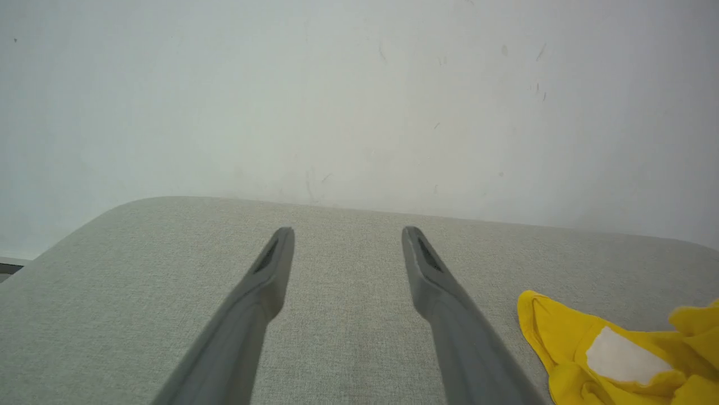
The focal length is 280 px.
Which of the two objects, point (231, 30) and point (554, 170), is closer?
point (231, 30)

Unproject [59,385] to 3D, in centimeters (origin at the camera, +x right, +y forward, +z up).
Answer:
(-20.8, 17.5, -11.9)

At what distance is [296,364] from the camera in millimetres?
202

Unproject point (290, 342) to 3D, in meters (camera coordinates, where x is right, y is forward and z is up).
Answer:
(-0.055, 0.216, -0.101)

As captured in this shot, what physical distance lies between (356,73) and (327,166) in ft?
0.605

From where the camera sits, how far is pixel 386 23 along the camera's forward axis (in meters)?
0.441

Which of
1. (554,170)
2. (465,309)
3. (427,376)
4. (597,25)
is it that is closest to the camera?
(465,309)

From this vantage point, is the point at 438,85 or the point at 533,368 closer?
the point at 533,368

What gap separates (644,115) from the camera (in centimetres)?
49.1

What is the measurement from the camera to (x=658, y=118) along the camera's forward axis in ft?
1.618

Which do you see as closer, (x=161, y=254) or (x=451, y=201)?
(x=161, y=254)

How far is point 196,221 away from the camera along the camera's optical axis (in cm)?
37.1

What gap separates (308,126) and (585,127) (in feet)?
1.740

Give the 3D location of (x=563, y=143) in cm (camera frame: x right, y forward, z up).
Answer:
(39.9, 52.7, 13.9)

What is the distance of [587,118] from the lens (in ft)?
1.644

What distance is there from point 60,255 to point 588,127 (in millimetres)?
838

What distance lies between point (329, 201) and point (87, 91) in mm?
519

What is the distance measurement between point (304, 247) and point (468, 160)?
1.278ft

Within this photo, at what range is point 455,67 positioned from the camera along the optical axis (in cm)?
47.0

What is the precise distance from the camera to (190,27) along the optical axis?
451mm

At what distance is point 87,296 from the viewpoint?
24.5cm

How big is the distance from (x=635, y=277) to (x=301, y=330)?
42.3 centimetres

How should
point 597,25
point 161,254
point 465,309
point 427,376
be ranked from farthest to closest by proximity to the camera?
point 597,25
point 161,254
point 427,376
point 465,309
